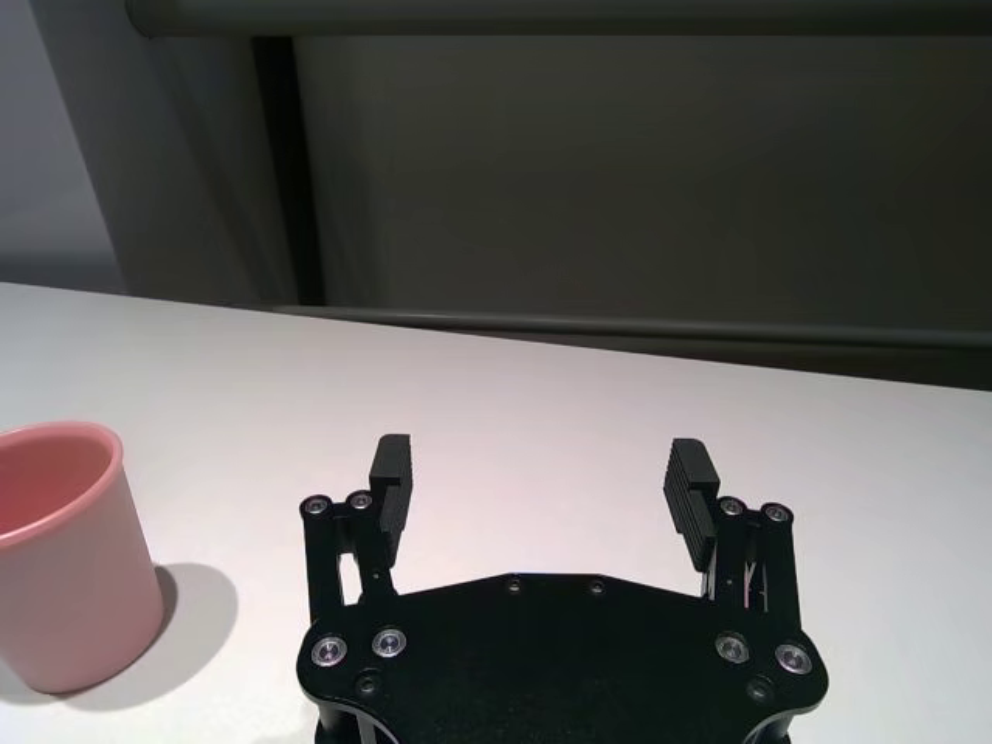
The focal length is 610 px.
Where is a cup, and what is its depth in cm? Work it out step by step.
Position in the image: (81, 595)
Opposite edges: (81, 423), (81, 687)
Size in pixels = 687 - 423 = 264 px
Actual size: about 9.8 cm
Depth = focal length * actual size / size in pixels = 610 * 9.8 / 264 = 22.6 cm
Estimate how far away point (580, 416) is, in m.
0.383
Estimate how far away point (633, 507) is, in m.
0.311
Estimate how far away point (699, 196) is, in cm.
84.5
